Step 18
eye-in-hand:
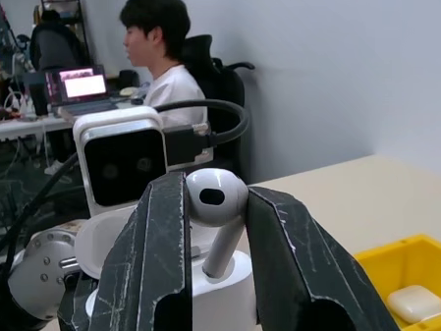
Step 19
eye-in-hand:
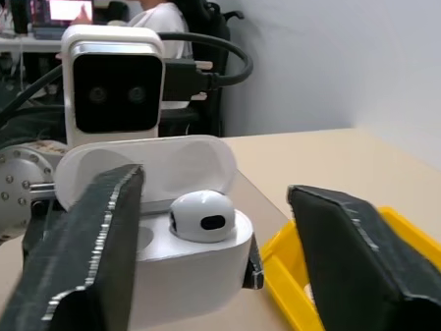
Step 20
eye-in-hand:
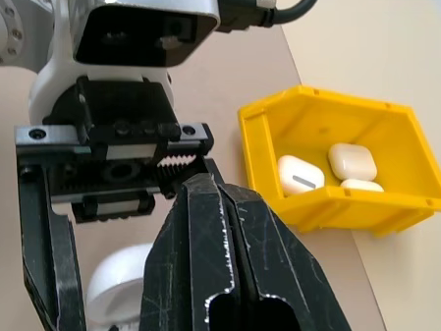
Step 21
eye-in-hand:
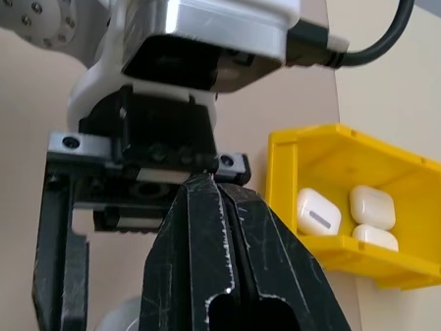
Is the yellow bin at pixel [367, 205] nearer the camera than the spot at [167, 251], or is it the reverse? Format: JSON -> {"value": "spot at [167, 251]"}
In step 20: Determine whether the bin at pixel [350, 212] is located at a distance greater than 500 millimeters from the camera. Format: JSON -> {"value": false}
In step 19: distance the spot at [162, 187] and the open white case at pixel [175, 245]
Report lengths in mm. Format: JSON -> {"value_mm": 27}
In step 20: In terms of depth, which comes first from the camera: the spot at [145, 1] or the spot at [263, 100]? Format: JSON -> {"value": "spot at [145, 1]"}
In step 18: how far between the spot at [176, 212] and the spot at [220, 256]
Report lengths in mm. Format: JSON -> {"value_mm": 53}
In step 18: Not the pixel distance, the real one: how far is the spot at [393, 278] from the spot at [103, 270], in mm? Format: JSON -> {"value_mm": 454}
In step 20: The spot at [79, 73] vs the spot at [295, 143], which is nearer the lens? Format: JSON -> {"value": "spot at [79, 73]"}
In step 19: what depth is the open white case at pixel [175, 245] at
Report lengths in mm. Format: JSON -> {"value_mm": 116}
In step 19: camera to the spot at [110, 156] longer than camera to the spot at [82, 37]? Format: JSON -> {"value": false}
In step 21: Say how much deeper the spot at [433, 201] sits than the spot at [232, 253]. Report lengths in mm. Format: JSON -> {"value_mm": 337}
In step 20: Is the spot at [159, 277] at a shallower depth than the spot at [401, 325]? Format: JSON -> {"value": true}
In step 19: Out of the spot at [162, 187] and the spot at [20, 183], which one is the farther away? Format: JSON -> {"value": "spot at [20, 183]"}
